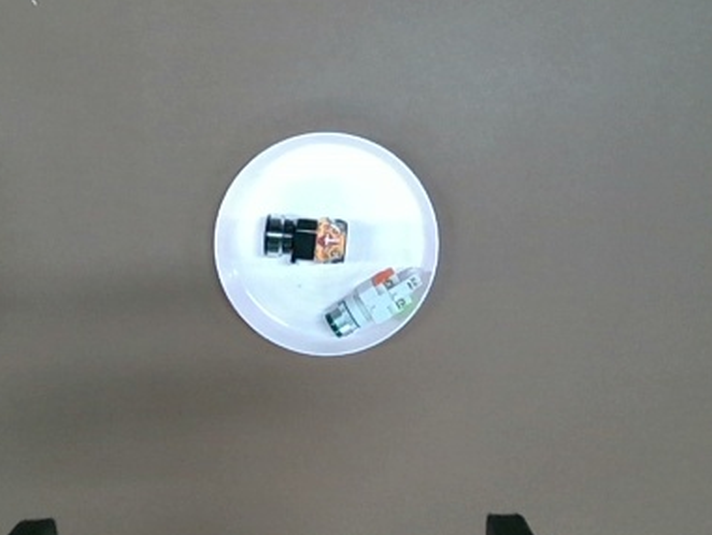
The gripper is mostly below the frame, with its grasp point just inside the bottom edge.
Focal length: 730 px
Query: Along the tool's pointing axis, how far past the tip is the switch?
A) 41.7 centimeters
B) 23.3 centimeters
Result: A
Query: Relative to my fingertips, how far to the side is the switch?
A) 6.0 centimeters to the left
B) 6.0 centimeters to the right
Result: B
